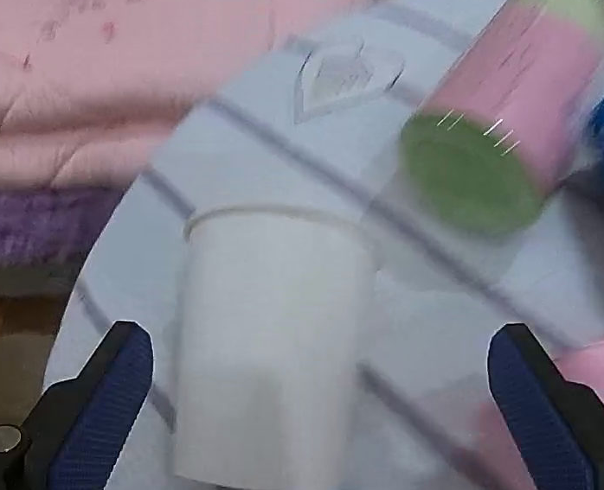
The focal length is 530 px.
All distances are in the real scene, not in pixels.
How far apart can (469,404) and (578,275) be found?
0.073 m

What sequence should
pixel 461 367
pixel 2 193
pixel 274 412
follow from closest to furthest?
pixel 274 412, pixel 461 367, pixel 2 193

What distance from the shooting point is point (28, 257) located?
89.4 centimetres

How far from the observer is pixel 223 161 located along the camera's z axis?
0.926ft

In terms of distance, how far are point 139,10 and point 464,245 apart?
2.342 ft

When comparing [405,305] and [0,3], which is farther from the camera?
[0,3]

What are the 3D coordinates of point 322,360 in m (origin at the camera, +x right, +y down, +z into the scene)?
(0.006, 0.035, 0.160)

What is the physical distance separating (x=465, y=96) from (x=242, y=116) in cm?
14.9

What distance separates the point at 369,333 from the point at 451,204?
0.208ft

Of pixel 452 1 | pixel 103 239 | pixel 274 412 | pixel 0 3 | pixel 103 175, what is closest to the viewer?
pixel 274 412

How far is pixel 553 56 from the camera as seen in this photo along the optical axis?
0.193 metres

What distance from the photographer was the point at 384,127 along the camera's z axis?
0.270 metres

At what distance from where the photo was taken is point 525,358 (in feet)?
0.319

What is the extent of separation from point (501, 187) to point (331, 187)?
8.9cm

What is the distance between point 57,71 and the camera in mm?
684

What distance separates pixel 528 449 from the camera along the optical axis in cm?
9.1

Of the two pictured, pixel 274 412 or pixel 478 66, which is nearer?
pixel 274 412

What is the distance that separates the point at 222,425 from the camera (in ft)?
0.499

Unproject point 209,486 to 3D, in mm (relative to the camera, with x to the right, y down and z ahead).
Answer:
(-35, 92, 185)

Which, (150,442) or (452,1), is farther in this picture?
(452,1)

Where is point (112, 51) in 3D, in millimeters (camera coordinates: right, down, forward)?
(-273, -269, 689)

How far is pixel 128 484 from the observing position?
19.0 cm

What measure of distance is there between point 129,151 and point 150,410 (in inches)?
22.55
